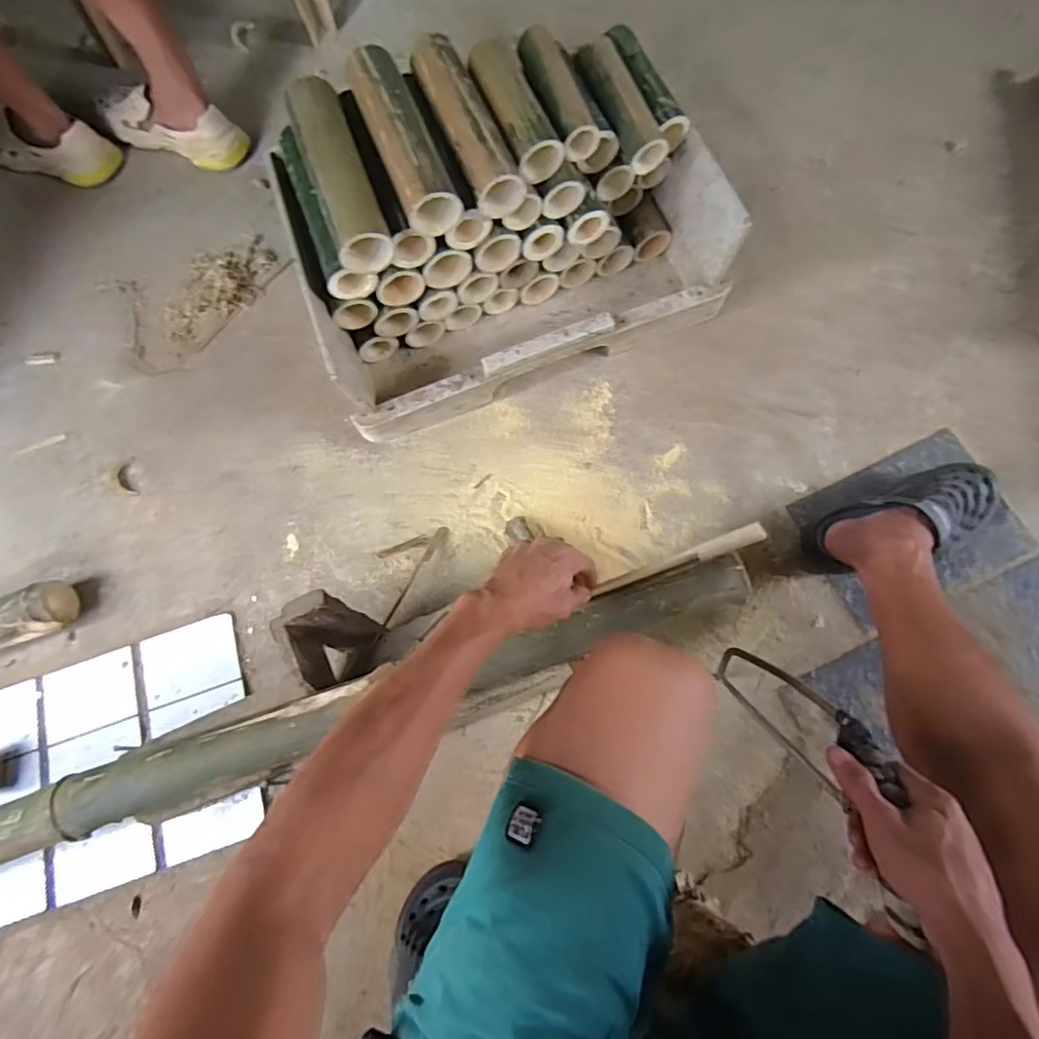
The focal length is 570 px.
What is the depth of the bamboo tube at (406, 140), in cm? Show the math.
Edge pixels: (359, 48), (445, 234)
Physical size: about 25.3 cm
Size in the image = sqrt((445 - 359)^2 + (234 - 48)^2) = 205 px
Depth = focal length * physical size / size in the image = 570 * 25.3 / 205 = 70.3 cm
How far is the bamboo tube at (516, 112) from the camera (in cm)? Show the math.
Edge pixels: (483, 41), (550, 178)
Physical size: about 19.2 cm
Size in the image = sqrt((550 - 483)^2 + (178 - 41)^2) = 153 px
Depth = focal length * physical size / size in the image = 570 * 19.2 / 153 = 71.5 cm
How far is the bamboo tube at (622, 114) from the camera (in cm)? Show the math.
Edge pixels: (589, 43), (656, 169)
Physical size: about 19.5 cm
Size in the image = sqrt((656 - 589)^2 + (169 - 43)^2) = 143 px
Depth = focal length * physical size / size in the image = 570 * 19.5 / 143 = 77.7 cm
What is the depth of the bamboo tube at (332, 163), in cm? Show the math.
Edge pixels: (303, 77), (374, 273)
Physical size: about 25.6 cm
Size in the image = sqrt((374 - 303)^2 + (273 - 77)^2) = 208 px
Depth = focal length * physical size / size in the image = 570 * 25.6 / 208 = 70.2 cm
